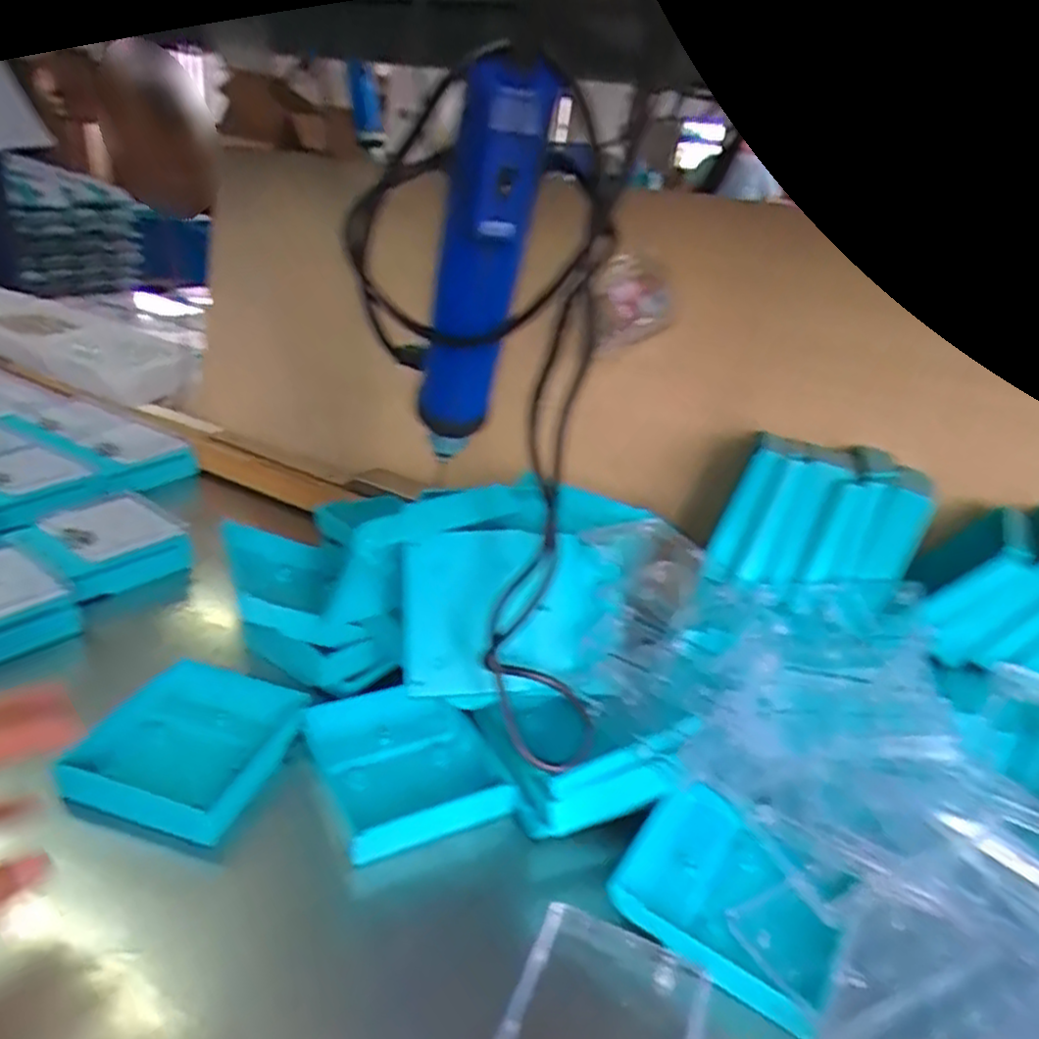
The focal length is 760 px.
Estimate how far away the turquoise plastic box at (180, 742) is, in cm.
47.7
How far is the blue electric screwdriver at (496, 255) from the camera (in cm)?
36.6
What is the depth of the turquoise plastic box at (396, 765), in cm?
49.3
